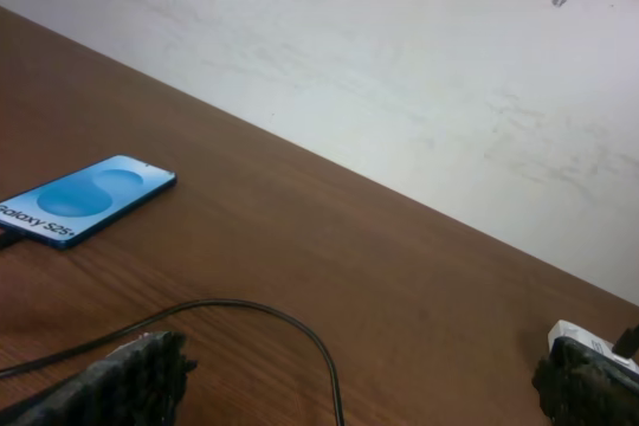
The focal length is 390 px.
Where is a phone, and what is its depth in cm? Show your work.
Pixel: (66, 208)
Opposite edges: (18, 231), (167, 171)
Size in the image = √((167 − 18)² + (231 − 171)²) = 161 px
Actual size ≈ 15.7 cm
Depth = focal length × actual size / size in the image = 390 × 15.7 / 161 = 38.0 cm
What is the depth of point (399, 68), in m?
0.579
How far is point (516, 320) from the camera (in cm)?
45.3
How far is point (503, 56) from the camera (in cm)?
52.9
